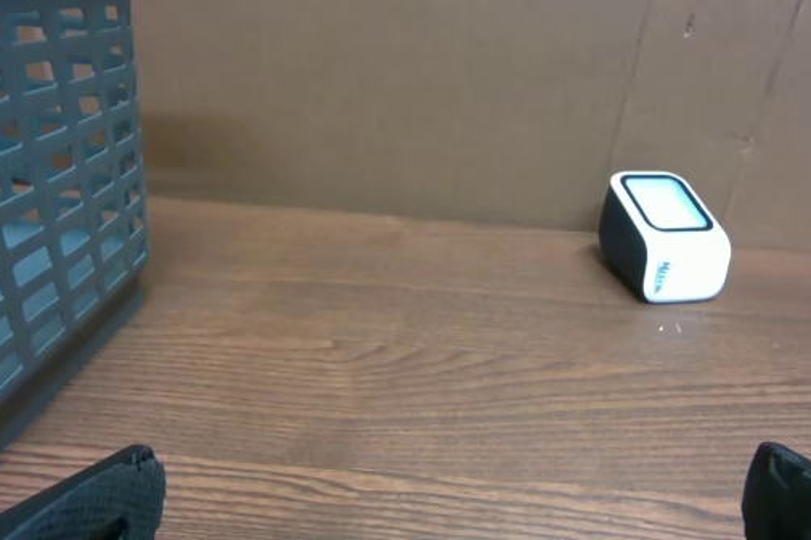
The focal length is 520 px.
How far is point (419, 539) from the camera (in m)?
0.27
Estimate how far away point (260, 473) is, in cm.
29.6
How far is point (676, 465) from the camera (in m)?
0.33
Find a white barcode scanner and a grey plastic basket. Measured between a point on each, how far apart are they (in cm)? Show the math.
White barcode scanner: at (665, 243), depth ≈ 46.6 cm
Grey plastic basket: at (32, 135), depth ≈ 27.0 cm
Difference across the image ≈ 41.7 cm
Depth difference = 46.6 - 27.0 = 19.6 cm
Distance = √(difference across the image² + depth difference²) = √(41.7² + 19.6²) = 46.1 cm
